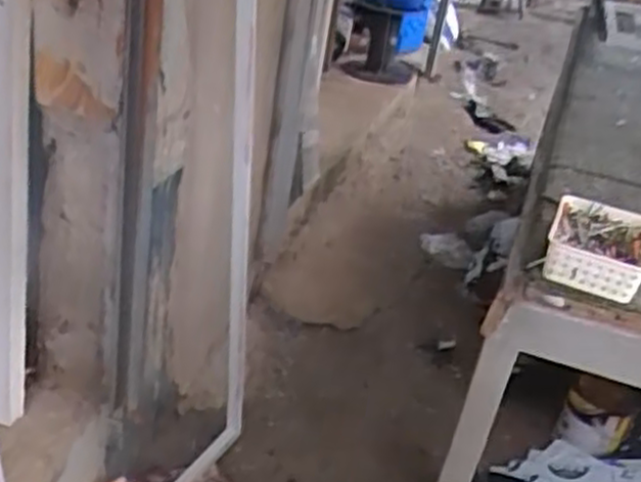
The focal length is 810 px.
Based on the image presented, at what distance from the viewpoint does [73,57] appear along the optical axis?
132.9cm

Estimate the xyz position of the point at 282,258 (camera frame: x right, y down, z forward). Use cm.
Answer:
(-10.8, 5.0, 228.0)

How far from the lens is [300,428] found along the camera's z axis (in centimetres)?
212.9

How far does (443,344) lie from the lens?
247.4cm

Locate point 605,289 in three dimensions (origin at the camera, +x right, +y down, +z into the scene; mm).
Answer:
(403, 70, 1173)

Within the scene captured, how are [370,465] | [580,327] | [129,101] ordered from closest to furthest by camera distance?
[580,327], [129,101], [370,465]

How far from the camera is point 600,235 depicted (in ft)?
4.180

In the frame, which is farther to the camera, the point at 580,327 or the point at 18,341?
the point at 18,341

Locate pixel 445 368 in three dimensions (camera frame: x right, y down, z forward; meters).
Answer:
(0.370, 0.382, 2.407)

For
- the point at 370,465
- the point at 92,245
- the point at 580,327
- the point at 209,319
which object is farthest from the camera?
the point at 370,465

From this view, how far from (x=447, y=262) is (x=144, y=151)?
5.503 feet

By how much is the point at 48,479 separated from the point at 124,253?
1.534 feet

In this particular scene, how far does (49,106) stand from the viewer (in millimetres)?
1416

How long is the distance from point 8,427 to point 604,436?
1430 mm

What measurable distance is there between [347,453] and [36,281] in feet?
3.156

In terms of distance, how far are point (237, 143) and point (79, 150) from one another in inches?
11.23

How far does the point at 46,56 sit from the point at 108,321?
1.691ft

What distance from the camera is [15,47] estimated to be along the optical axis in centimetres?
135.4

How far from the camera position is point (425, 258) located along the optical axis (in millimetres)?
2837

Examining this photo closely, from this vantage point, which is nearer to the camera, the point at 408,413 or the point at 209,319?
the point at 209,319

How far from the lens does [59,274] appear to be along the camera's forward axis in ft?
5.125

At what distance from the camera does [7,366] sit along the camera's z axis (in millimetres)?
1526

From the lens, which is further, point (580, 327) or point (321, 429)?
point (321, 429)
